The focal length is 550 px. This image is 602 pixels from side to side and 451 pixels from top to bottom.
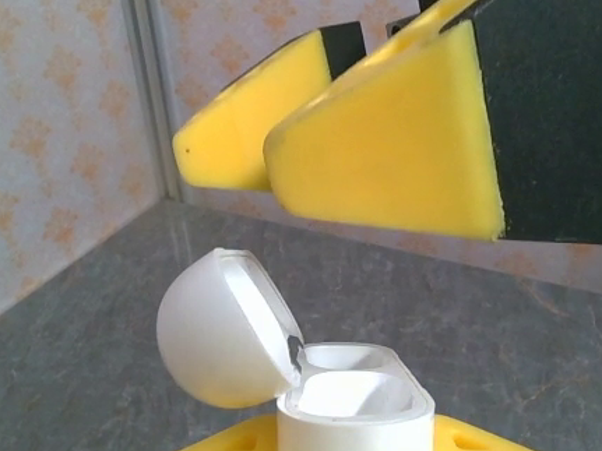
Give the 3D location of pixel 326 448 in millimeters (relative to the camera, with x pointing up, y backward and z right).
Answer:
(-26, -63, 3)

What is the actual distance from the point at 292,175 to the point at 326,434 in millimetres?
45

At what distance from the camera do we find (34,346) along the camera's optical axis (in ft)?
1.967

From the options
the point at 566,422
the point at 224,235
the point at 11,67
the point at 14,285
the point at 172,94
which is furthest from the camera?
the point at 172,94

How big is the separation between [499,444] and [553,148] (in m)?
0.048

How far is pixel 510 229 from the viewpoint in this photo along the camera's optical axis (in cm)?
8.7

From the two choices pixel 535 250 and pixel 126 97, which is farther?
pixel 126 97

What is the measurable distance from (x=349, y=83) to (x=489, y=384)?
0.499 meters

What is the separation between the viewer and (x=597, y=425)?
473 mm

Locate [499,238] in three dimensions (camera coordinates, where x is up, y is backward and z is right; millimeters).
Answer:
(-2, -87, 32)

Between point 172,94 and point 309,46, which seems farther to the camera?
point 172,94

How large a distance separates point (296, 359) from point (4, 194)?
683 mm

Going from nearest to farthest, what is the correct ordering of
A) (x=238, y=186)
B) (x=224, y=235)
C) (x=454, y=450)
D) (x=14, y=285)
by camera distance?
(x=454, y=450), (x=238, y=186), (x=14, y=285), (x=224, y=235)

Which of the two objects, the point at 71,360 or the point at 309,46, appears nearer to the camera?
the point at 309,46

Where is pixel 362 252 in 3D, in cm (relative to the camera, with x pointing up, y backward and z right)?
(-3.6, -72.9, 8.3)

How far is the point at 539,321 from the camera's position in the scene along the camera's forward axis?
595mm

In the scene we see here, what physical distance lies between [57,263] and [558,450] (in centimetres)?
63.5

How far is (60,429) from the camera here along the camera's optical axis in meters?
0.504

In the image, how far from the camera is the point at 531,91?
8.5 cm

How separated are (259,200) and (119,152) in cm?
21.2

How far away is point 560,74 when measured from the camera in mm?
86

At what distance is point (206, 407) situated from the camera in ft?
1.699

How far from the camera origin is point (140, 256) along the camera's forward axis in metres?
0.741
